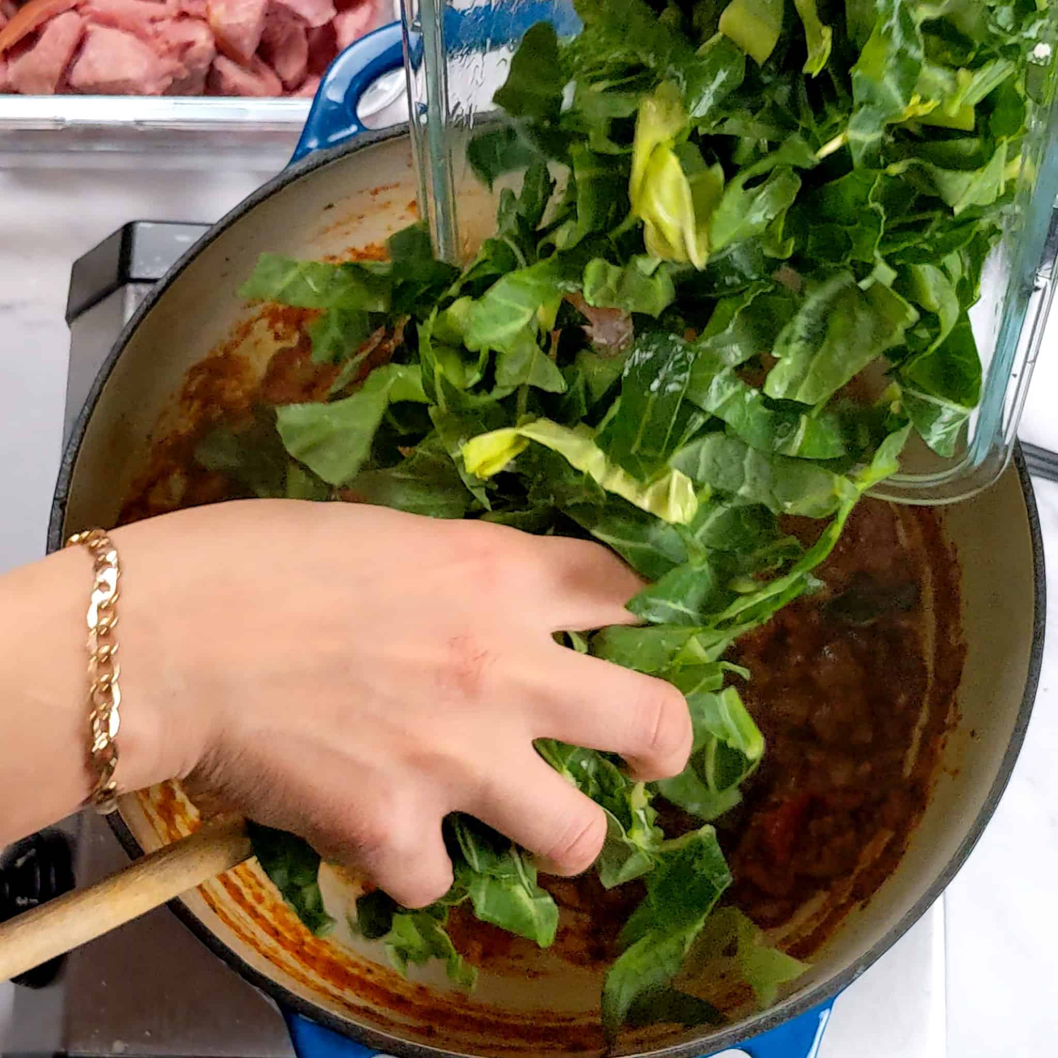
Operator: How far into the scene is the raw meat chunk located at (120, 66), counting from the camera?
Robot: It's 57.8 cm away.
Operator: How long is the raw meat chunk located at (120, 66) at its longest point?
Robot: It's about 3.8 cm long.
